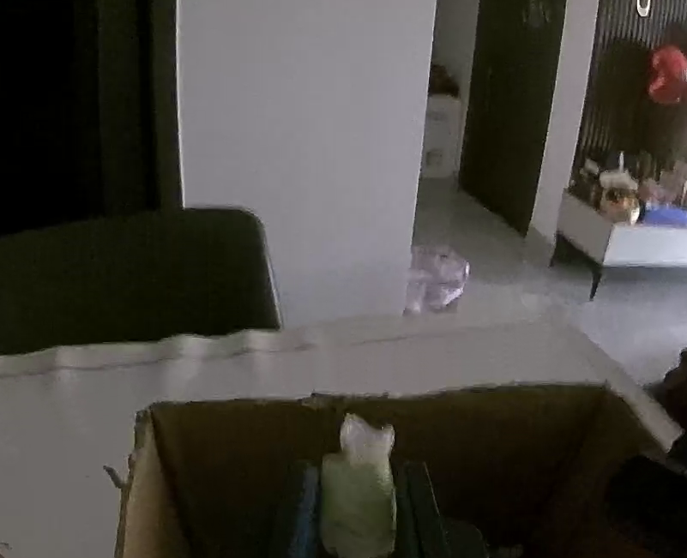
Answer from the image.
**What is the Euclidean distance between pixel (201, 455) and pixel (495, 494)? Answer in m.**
0.159 metres

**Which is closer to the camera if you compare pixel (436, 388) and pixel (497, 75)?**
Pixel (436, 388)

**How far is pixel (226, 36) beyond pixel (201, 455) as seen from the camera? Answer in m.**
0.843 metres

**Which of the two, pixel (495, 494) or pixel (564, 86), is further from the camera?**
Pixel (564, 86)

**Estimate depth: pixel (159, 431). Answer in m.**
0.215 metres

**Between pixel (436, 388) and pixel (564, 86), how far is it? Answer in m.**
2.324 metres

